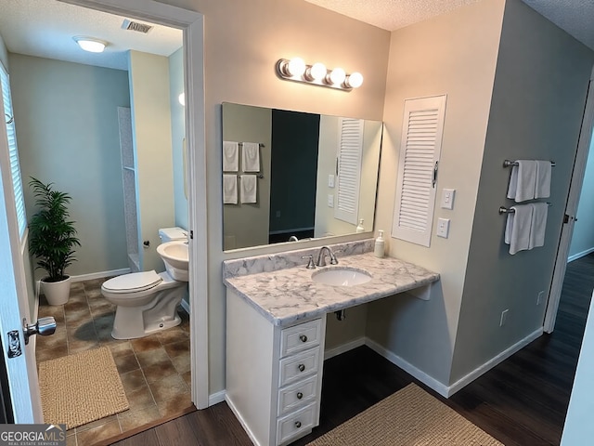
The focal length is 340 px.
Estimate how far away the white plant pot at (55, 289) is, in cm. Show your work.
Endpoints: (40, 289), (70, 289)
True size ~ 29.0 cm
Apparent size = 70 - 40 = 30 px
Depth = focal length * true size / apparent size = 340 * 29.0 / 30 = 328.7 cm
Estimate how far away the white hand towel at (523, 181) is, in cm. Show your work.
Endpoints: (523, 159), (520, 202)
True size ~ 26.7 cm
Apparent size = sqrt((523 - 520)**2 + (202 - 159)**2) = 43 px
Depth = focal length * true size / apparent size = 340 * 26.7 / 43 = 211.1 cm
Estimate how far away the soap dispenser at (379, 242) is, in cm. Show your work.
Endpoints: (380, 229), (378, 258)
True size ~ 20.7 cm
Apparent size = sqrt((380 - 378)**2 + (258 - 229)**2) = 29 px
Depth = focal length * true size / apparent size = 340 * 20.7 / 29 = 242.7 cm
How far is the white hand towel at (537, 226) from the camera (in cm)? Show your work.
Endpoints: (540, 202), (537, 247)
True size ~ 31.6 cm
Apparent size = sqrt((540 - 537)**2 + (247 - 202)**2) = 45 px
Depth = focal length * true size / apparent size = 340 * 31.6 / 45 = 238.8 cm
